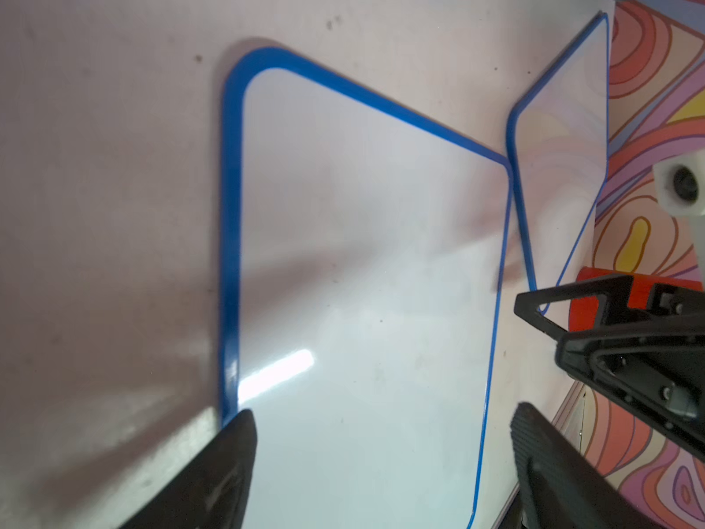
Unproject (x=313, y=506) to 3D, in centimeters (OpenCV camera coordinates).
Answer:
(-1.7, 10.6, 14.1)

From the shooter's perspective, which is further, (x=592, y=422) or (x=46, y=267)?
(x=592, y=422)

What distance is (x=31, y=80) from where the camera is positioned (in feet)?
0.232

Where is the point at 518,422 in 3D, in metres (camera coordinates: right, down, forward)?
(0.052, 0.046, 0.089)

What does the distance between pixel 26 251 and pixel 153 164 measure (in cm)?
3.3

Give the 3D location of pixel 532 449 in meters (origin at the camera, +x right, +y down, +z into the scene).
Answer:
(0.051, 0.048, 0.080)

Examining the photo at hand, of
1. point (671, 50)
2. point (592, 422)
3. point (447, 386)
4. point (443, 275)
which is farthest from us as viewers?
point (592, 422)

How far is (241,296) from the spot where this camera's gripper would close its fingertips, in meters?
0.061

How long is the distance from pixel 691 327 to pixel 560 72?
0.251m

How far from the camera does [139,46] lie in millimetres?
80

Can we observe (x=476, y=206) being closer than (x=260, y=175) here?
No

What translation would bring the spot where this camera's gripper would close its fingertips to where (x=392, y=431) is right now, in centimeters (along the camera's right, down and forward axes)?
(1.6, 4.1, 7.5)

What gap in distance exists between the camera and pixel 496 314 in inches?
9.51

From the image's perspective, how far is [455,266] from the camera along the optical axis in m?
0.188

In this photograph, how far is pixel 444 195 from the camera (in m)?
0.170

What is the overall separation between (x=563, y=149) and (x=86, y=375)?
0.392 metres

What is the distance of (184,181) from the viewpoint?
9.1 cm

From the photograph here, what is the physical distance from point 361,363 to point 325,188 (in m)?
0.081

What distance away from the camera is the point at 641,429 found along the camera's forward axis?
0.489 m

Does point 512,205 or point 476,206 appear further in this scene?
point 512,205

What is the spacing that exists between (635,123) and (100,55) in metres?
0.616

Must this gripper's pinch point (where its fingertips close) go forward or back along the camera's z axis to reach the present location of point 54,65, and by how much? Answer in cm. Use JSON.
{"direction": "back", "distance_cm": 2.3}

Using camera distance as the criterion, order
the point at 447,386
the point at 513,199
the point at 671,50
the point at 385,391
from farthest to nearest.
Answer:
the point at 671,50 → the point at 513,199 → the point at 447,386 → the point at 385,391

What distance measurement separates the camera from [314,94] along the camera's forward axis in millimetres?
111

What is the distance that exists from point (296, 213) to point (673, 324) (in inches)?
6.86

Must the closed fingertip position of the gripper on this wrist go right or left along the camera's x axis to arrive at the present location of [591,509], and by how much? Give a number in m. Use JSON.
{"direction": "right", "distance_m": 0.042}

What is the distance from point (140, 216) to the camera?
0.086 metres
